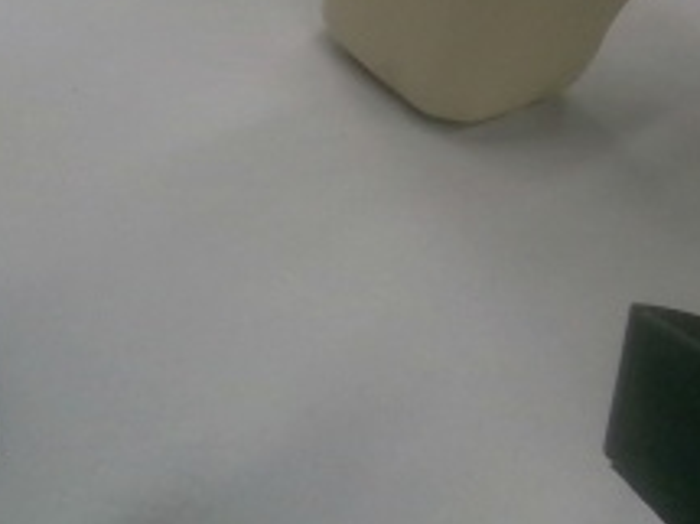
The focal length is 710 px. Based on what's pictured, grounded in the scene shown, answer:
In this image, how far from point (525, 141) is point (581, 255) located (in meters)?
0.054

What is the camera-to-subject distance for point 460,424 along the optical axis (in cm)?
16.9

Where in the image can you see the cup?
[490, 1]

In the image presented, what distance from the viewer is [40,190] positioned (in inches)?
7.14

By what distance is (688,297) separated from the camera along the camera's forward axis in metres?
0.223

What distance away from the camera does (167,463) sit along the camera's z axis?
140 mm

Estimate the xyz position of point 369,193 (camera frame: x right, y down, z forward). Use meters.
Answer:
(0.005, -0.020, 0.217)

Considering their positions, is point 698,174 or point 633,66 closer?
point 698,174

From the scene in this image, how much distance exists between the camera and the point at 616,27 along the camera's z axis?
34.2 centimetres

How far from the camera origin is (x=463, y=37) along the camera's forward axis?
8.80 inches

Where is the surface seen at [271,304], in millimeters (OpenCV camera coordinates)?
(-20, 11, 177)

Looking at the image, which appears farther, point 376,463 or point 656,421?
point 376,463

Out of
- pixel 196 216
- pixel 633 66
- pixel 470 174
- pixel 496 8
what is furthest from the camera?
pixel 633 66

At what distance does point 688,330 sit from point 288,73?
19.0cm

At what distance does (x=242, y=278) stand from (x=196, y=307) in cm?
1.6

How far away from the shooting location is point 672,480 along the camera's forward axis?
0.282 ft

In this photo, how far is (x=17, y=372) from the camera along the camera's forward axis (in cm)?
14.4

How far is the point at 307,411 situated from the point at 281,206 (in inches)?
2.63
